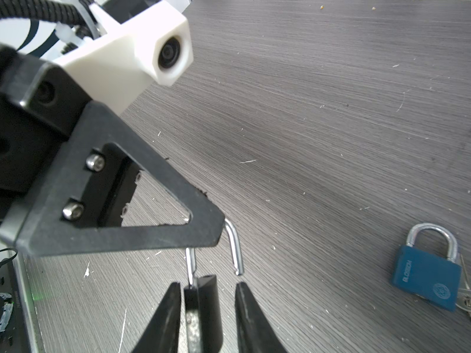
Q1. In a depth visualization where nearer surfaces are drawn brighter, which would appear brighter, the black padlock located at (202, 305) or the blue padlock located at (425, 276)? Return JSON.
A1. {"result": "the black padlock"}

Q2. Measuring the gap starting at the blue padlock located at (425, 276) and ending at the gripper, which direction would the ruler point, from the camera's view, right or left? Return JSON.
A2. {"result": "left"}

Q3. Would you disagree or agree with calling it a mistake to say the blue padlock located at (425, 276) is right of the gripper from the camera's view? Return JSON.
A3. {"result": "disagree"}

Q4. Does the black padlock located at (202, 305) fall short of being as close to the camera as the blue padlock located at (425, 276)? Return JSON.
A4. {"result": "no"}

